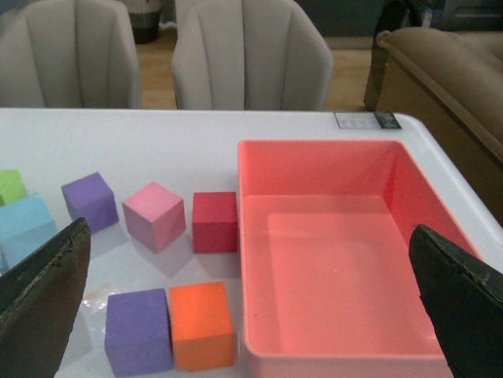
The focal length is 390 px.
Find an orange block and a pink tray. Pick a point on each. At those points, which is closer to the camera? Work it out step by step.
Orange block: pixel (201, 323), depth ≈ 37.8 cm
Pink tray: pixel (333, 207), depth ≈ 60.0 cm
Comparison: 37.8 < 60.0
Answer: orange block
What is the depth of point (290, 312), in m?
0.45
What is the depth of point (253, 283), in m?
0.48
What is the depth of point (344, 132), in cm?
81.3
